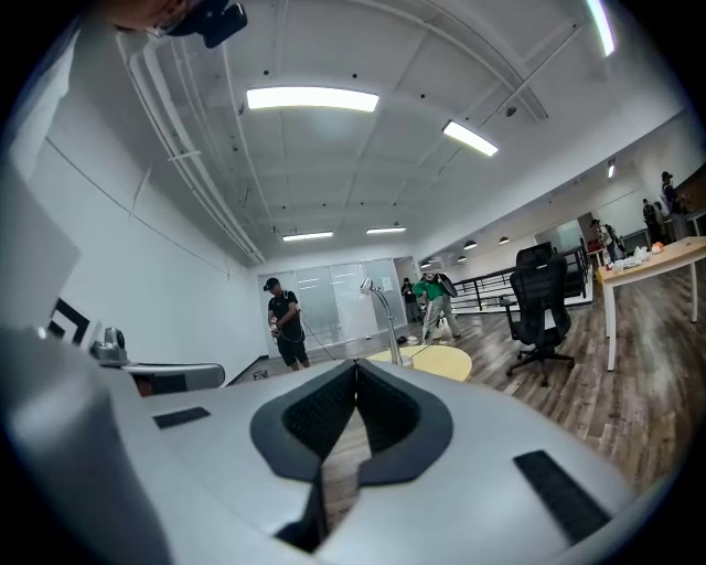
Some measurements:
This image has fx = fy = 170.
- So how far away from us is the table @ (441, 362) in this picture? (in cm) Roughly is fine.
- 66 centimetres
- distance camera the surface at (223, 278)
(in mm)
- 2986 millimetres
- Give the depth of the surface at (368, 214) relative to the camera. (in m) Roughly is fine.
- 4.72 metres
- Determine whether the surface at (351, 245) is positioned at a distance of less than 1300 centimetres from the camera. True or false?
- true
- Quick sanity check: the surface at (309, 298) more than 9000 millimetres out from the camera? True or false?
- false
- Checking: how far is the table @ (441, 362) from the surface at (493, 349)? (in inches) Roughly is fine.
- 78 inches
